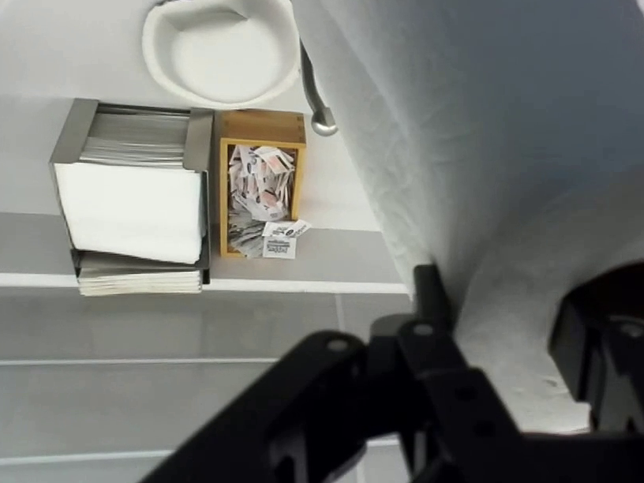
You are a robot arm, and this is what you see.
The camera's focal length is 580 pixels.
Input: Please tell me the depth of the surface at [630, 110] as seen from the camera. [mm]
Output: around 119 millimetres
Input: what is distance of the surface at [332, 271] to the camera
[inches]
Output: around 28.7 inches
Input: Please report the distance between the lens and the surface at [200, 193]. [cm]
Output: around 59.8 centimetres
